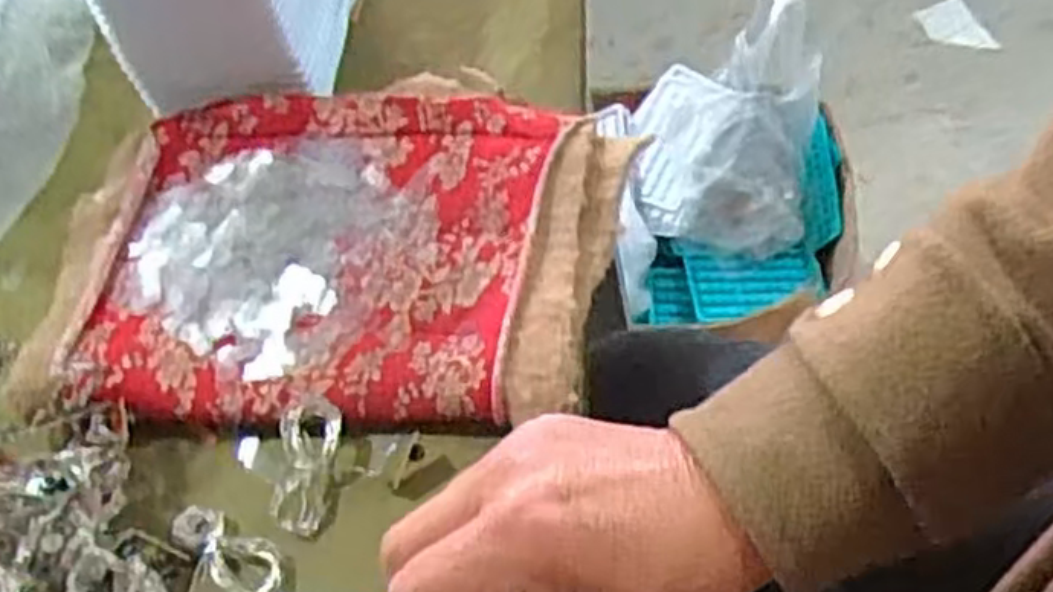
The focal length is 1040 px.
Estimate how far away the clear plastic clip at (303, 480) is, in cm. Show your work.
Edge pixels: (313, 407), (301, 539)
Actual size ≈ 5.1 cm
Size in the image = √((313 - 301)² + (539 - 407)²) = 133 px
Distance = focal length · actual size / size in the image = 1040 · 5.1 / 133 = 39.9 cm
